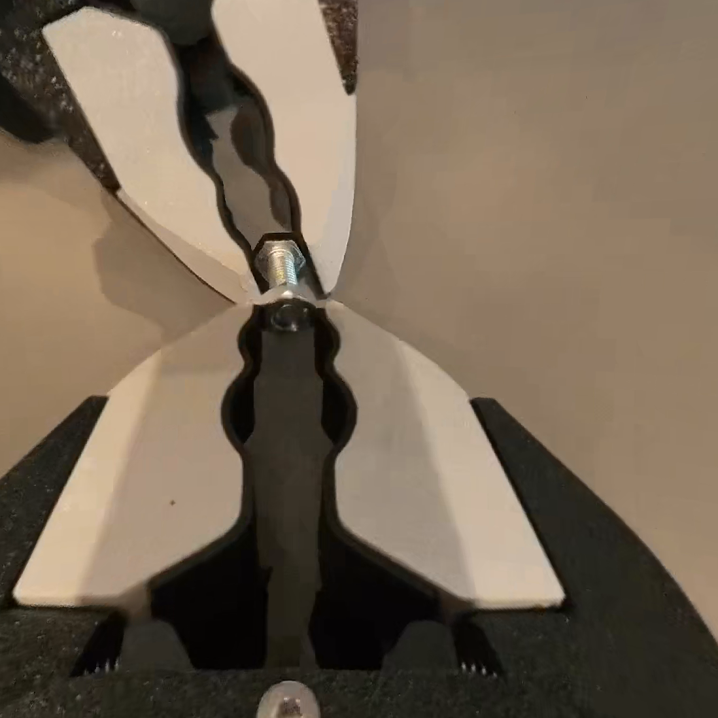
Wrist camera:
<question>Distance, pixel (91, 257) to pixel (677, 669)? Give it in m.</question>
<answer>It's about 0.173 m.</answer>
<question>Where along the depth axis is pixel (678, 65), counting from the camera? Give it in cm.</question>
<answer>It's 27.7 cm away.</answer>
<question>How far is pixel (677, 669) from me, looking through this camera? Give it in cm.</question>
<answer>I'd say 6.1 cm.</answer>
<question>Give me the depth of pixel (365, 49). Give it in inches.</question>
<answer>9.1 in, roughly.</answer>
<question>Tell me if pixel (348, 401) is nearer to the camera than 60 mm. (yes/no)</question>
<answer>no</answer>
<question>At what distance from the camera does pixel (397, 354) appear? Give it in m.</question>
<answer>0.107 m or so.</answer>
